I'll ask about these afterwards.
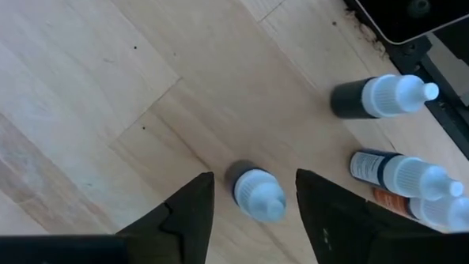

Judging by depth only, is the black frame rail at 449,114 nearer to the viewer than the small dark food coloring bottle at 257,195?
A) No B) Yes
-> A
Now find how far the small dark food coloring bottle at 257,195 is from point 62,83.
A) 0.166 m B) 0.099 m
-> B
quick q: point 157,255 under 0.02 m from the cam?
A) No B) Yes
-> A
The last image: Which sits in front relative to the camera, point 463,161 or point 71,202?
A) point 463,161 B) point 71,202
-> B
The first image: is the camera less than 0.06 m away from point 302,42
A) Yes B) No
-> B
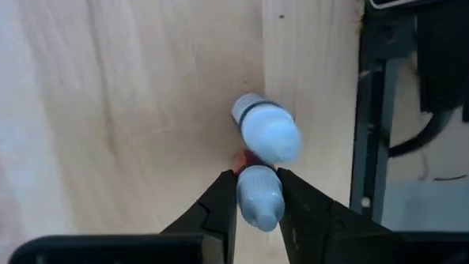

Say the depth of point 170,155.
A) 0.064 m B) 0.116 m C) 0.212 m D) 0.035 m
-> B
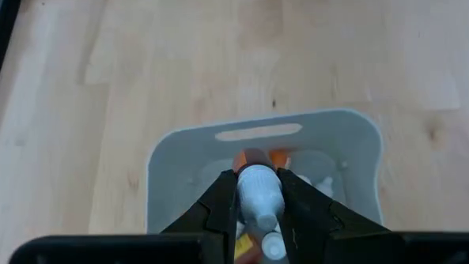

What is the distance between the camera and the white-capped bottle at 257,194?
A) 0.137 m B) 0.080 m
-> B
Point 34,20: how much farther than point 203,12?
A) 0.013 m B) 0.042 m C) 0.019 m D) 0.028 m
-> B
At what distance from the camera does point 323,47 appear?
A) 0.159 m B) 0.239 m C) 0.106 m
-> B
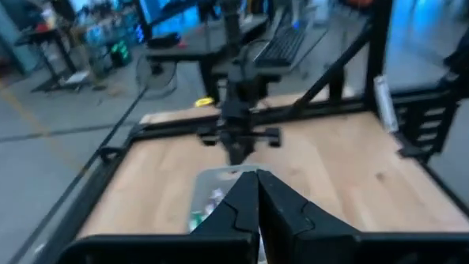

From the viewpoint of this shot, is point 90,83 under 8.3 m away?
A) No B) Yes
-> B
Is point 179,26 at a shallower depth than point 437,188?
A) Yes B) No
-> B
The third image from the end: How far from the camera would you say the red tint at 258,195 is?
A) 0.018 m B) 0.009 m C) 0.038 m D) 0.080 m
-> D
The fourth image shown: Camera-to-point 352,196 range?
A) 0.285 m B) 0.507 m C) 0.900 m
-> B
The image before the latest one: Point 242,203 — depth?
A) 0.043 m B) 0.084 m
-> B
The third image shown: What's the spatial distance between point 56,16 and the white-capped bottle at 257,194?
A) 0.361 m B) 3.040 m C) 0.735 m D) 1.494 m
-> A
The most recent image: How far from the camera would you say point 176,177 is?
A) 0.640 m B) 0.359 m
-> A
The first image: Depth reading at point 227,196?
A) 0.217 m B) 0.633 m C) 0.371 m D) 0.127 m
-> D
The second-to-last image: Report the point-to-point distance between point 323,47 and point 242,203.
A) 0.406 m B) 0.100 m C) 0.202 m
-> C
